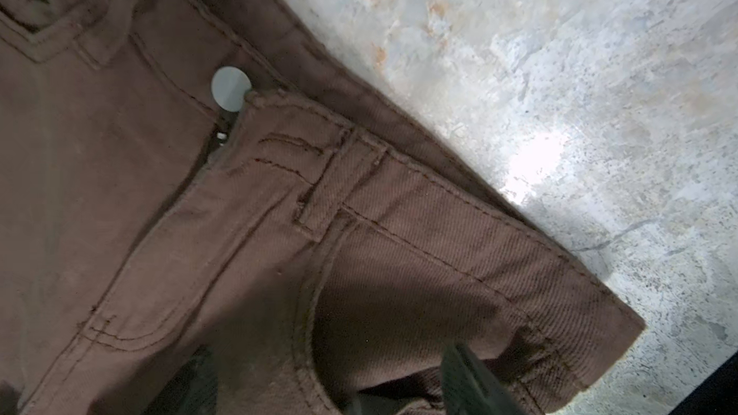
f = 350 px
Q: With the camera turning rightward, would whatever is at the centre of the current view leave the shot later or earlier than the fabric seen at column 44, row 243?
A: earlier
B: later
A: B
Q: Does the left half of the photo contain more or less of the pale round button seen at column 228, row 84 than the right half?
A: less
B: more
A: B
Q: If you covered the half of the photo that does show the pale round button seen at column 228, row 84, which half would stay visible, right or left?
A: right
B: left
A: A
Q: If you stood beside the camera facing the same way as the lens, which side is the fabric seen at column 44, row 243 on, left or right?
A: left
B: right
A: A
